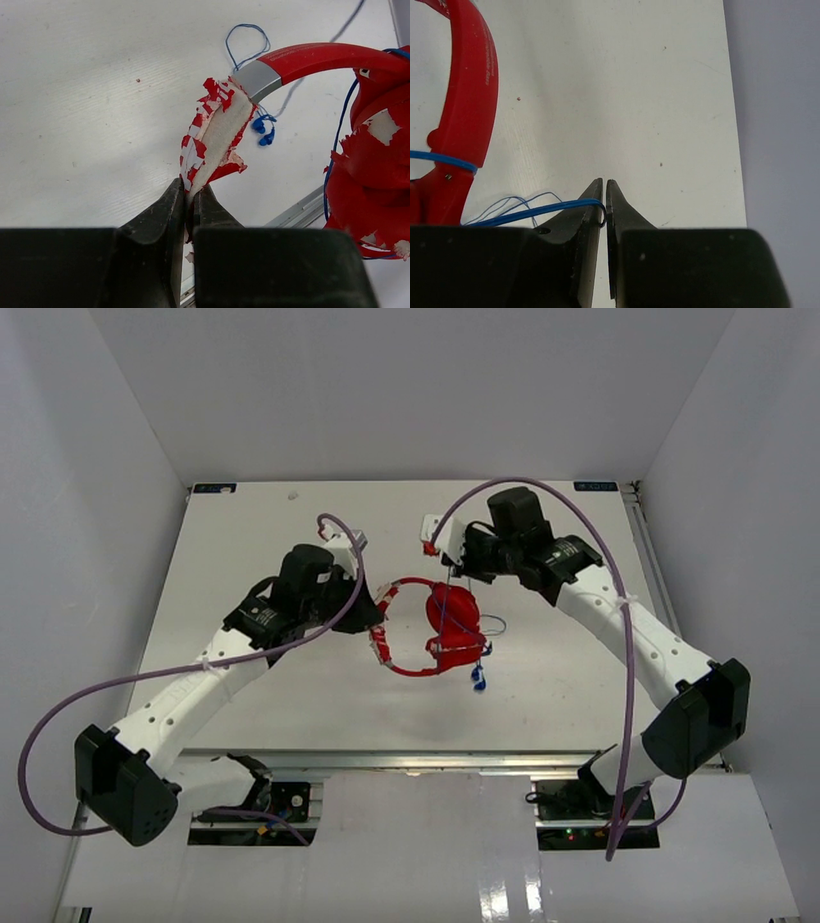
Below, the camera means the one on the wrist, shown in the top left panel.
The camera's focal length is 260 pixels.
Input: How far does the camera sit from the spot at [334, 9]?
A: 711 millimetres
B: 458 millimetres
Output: B
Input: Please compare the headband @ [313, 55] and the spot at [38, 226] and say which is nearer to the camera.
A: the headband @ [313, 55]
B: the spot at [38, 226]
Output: A
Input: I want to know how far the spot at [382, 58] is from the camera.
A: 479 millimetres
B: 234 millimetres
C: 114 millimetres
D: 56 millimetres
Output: C
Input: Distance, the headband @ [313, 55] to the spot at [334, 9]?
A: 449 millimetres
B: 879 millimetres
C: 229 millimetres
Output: A
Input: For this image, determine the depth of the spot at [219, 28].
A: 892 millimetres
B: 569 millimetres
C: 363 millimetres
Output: C
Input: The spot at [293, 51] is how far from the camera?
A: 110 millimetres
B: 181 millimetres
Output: A
